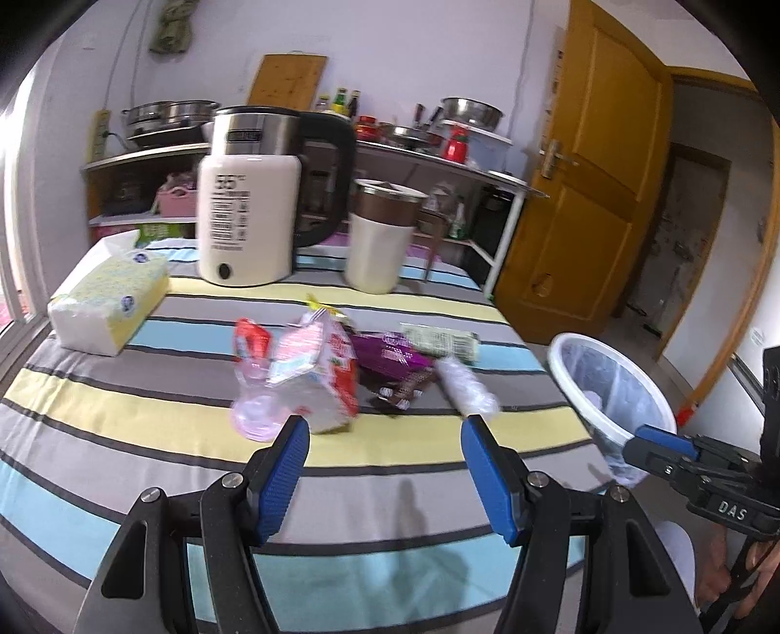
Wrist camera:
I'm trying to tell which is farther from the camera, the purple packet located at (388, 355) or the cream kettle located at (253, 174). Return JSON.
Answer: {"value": "cream kettle"}
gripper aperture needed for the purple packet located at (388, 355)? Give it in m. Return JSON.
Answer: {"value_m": 0.035}
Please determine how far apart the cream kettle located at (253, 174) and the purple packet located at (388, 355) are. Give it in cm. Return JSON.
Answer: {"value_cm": 24.4}
